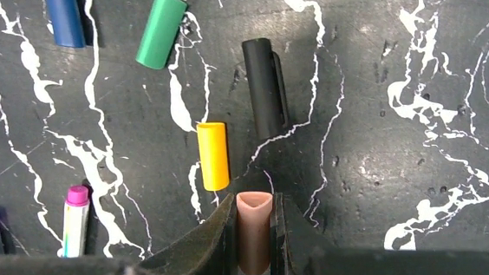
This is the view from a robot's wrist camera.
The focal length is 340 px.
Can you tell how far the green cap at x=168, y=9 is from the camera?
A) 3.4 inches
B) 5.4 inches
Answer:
B
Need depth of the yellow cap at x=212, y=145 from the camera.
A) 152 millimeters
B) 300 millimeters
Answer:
A
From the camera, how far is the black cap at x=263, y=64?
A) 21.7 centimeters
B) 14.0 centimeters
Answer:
B
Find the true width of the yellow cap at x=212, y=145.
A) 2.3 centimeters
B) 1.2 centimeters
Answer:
B
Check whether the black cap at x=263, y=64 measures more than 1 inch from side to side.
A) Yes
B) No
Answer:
B
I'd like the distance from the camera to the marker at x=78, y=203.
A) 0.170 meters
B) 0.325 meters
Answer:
A
